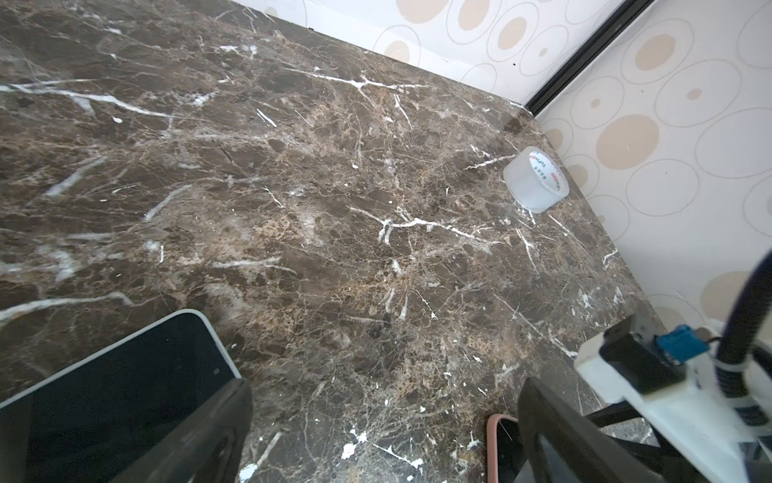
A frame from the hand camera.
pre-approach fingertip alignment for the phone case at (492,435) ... Right by 9.8 centimetres, down by 15.8 centimetres.
